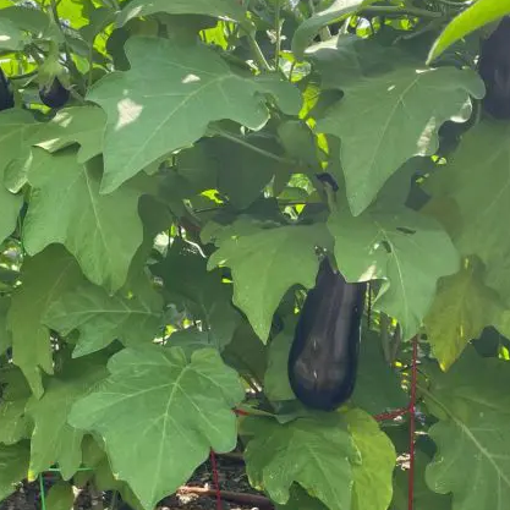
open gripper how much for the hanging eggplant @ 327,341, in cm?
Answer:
7.9 cm
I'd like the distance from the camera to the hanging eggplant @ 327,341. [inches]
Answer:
53.6 in
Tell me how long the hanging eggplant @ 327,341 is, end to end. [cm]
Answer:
18.4 cm
